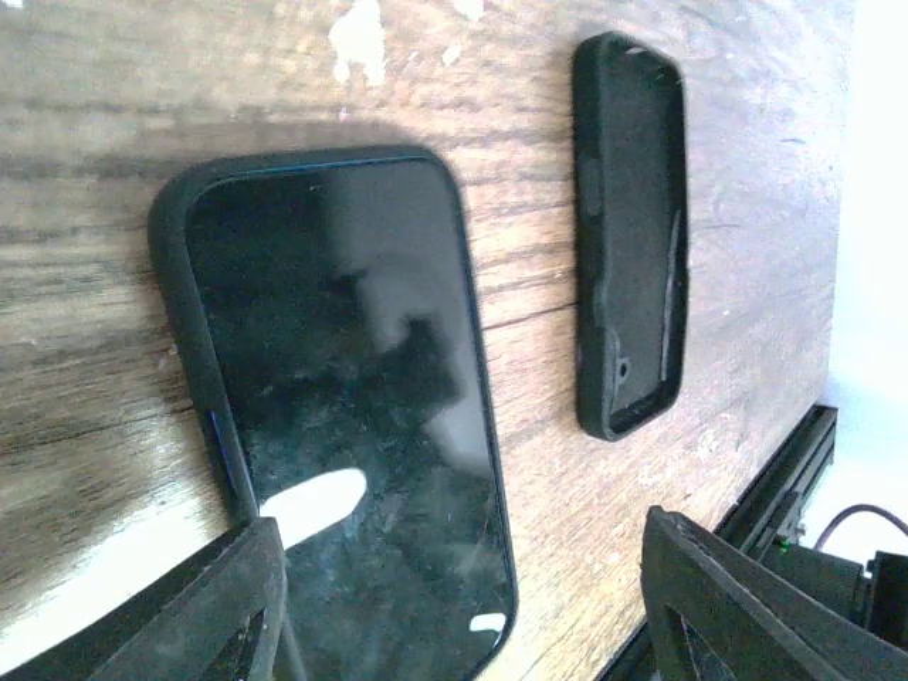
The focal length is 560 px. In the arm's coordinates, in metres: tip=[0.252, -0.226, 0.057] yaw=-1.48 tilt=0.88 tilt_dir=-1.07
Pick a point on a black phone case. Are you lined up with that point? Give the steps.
Black phone case: pixel (632, 234)
Spot straight below the gripper: (328, 489)
Error right in the picture ≈ 0.149 m
Error up in the picture ≈ 0.063 m
Picture right, in the arm's axes = (cos(yaw), sin(yaw)) = (cos(-1.48), sin(-1.48)) = (0.091, -0.996)
Picture up, in the arm's axes = (-sin(yaw), cos(yaw)) = (0.996, 0.091)
Move = error right × picture right + error up × picture up = 0.149 × (0.091, -0.996) + 0.063 × (0.996, 0.091) = (0.076, -0.143) m
New position = tip + move = (0.252, -0.226) + (0.076, -0.143) = (0.328, -0.369) m
Length of the move = √(0.076² + (-0.143)²) = 0.162 m
Lined up (within 0.02 m)? 0.162 ≥ 0.02, so no
